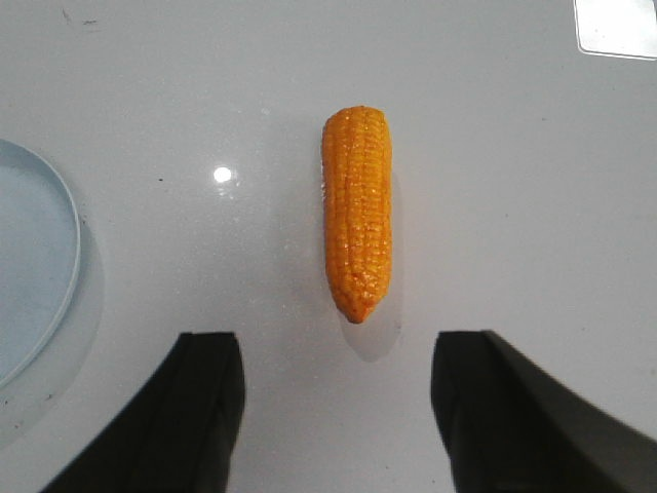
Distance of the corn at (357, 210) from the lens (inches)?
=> 11
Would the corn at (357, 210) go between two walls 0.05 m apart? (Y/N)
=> Y.
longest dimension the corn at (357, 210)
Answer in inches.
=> 5
